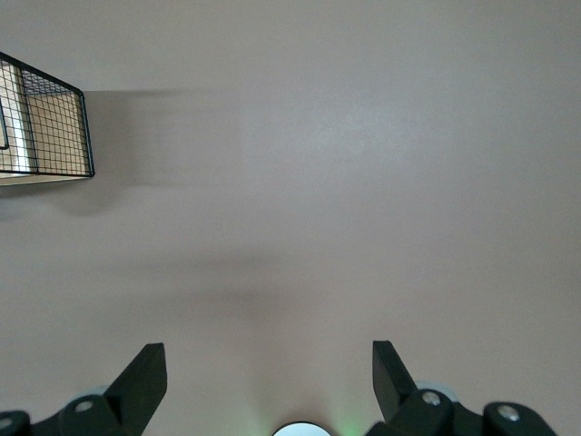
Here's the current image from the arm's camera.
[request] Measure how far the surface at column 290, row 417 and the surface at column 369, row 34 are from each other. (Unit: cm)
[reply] 74.7
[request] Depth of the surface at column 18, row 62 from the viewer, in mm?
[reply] 486
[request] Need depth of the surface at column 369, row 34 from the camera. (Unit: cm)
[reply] 62.5
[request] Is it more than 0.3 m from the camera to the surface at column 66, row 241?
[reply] Yes.
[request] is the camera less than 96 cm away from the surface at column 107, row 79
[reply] Yes.
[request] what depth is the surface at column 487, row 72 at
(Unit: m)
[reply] 0.631
